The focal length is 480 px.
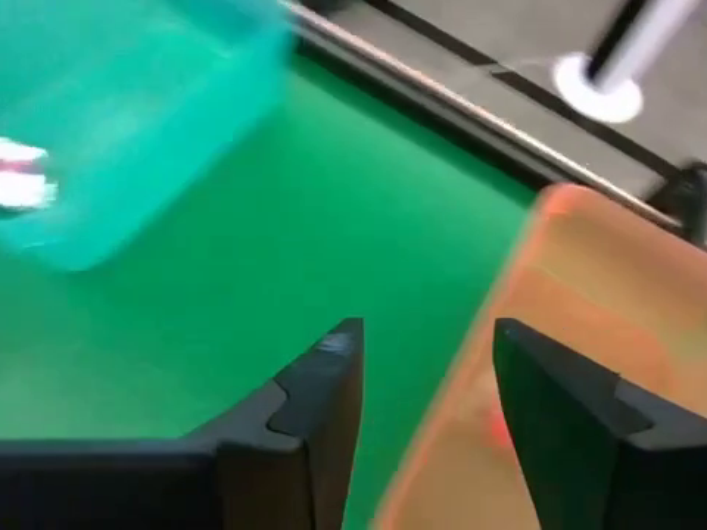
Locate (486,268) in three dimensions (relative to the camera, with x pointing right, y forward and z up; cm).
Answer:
(7.8, 27.5, -0.2)

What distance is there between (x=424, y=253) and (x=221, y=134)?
0.133 meters

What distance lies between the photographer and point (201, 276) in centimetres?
26.2

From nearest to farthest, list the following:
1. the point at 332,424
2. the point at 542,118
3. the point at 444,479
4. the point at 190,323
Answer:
1. the point at 332,424
2. the point at 444,479
3. the point at 190,323
4. the point at 542,118

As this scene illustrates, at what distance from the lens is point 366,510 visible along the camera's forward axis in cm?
21.7

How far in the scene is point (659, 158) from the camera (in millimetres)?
1447

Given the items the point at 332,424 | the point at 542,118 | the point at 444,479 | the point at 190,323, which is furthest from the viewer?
the point at 542,118

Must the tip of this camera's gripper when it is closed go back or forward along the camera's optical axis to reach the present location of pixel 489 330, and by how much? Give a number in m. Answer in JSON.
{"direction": "forward", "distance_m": 0.144}

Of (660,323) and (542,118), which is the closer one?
(660,323)

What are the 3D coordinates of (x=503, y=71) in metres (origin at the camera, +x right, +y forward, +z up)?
(0.492, 1.536, 0.637)

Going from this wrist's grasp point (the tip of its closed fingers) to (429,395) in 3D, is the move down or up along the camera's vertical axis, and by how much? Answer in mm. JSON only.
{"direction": "down", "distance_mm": 48}

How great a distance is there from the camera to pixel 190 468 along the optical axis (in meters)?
0.035

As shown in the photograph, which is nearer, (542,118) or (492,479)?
(492,479)

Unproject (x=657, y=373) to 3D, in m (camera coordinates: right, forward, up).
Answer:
(0.167, 0.249, -0.060)

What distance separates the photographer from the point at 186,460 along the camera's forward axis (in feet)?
0.115

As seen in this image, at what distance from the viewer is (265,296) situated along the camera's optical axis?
0.260 meters

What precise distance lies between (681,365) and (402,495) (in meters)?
0.167

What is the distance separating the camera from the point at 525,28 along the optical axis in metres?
1.636

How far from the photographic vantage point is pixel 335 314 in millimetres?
257

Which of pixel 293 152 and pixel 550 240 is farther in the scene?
pixel 293 152

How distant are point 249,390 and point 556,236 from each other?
177 mm

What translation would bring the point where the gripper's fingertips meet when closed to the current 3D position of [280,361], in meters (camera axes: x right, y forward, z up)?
(-0.056, 0.137, -0.030)

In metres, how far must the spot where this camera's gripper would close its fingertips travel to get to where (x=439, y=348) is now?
0.150

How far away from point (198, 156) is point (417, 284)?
0.139 metres

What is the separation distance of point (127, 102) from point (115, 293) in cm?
12.6

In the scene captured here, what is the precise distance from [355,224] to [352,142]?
0.061 m

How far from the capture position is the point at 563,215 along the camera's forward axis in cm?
23.7
